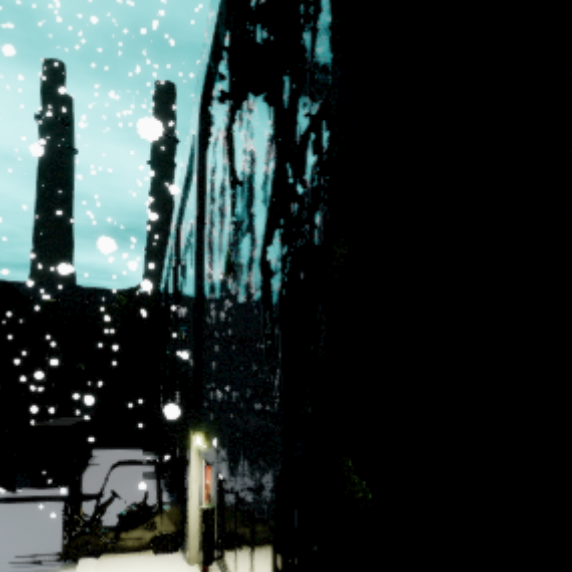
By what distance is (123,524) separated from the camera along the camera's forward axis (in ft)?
48.5

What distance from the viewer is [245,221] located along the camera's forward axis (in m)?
8.95

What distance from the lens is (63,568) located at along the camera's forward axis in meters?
14.3

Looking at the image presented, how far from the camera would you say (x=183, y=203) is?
22.5 metres

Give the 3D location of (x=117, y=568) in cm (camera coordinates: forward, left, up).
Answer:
(1353, 353, -604)

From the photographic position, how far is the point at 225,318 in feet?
35.0

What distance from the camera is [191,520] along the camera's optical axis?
1387 centimetres

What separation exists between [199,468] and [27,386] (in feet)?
54.7

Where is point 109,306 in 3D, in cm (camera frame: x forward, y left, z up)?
(4675, 1156, -186)

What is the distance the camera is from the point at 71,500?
1486cm

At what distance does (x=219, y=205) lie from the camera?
40.4 ft

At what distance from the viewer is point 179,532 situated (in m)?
15.0

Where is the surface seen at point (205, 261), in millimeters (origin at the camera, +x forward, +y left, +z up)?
(14717, 1622, 378)
